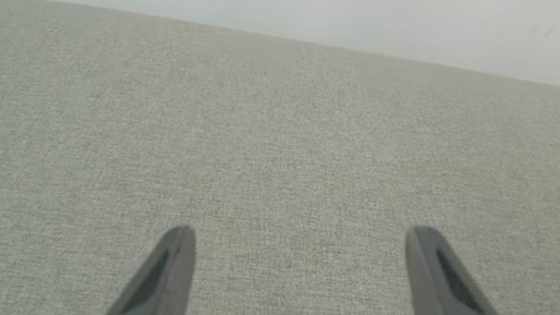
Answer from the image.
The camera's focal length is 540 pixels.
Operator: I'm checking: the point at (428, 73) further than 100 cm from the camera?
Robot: no
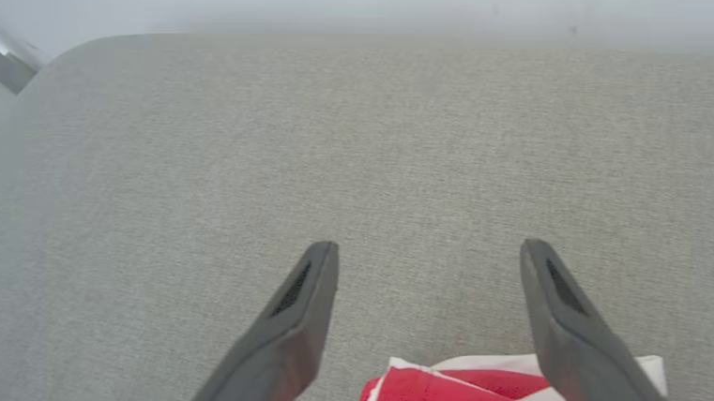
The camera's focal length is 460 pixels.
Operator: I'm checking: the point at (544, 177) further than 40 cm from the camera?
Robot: no
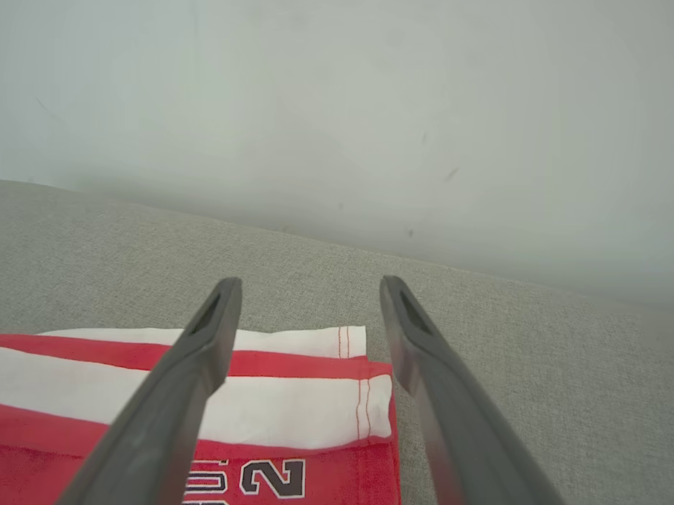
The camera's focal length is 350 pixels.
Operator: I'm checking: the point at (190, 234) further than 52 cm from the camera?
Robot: no
